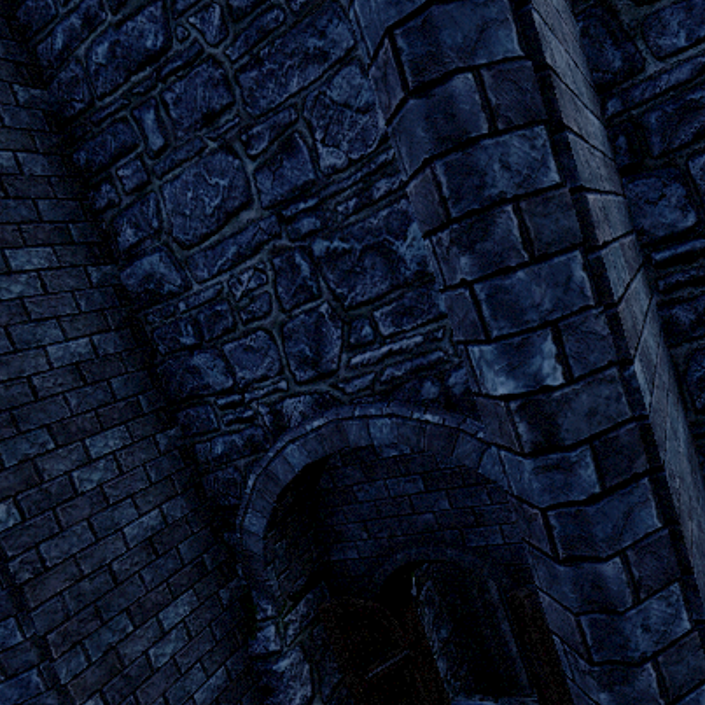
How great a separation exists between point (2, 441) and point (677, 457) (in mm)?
4194

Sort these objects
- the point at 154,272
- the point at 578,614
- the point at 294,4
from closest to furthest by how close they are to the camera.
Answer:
the point at 578,614
the point at 294,4
the point at 154,272

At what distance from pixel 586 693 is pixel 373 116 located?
3.31 meters

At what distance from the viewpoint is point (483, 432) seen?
3643 mm

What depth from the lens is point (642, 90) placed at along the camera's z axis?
279 cm

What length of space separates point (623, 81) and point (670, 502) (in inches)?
89.7

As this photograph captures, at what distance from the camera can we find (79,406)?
15.2 feet

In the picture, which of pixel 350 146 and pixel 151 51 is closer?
pixel 350 146

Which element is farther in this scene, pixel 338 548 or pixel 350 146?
pixel 338 548

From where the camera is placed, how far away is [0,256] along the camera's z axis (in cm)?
448

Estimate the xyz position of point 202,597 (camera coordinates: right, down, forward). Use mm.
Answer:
(-1253, 2115, 5015)

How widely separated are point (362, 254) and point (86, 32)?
114 inches

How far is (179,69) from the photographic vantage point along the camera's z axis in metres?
4.35

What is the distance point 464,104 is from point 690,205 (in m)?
1.95

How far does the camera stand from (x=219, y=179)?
4395mm

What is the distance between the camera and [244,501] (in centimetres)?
496

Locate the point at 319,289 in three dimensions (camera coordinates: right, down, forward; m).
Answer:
(-0.21, -0.46, 4.15)

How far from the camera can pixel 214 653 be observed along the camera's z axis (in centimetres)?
497

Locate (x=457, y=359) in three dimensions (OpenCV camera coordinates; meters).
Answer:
(0.73, 0.05, 3.71)

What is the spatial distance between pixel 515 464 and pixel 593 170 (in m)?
1.12

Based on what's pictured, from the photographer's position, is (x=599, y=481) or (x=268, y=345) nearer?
(x=599, y=481)

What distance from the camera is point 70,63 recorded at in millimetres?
4902

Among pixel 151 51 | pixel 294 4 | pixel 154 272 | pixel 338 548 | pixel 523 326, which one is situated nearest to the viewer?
pixel 523 326
